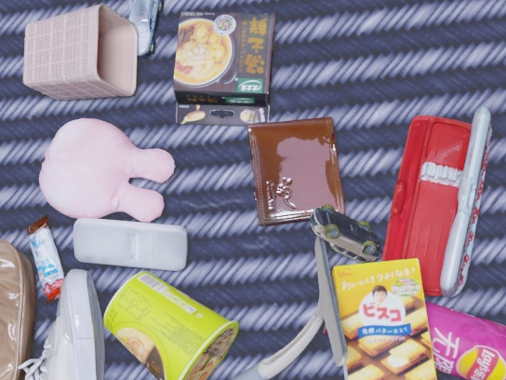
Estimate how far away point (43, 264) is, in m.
1.009
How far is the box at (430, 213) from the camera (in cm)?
91.9
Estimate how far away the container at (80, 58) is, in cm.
101.2
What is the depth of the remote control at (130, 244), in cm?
100.4
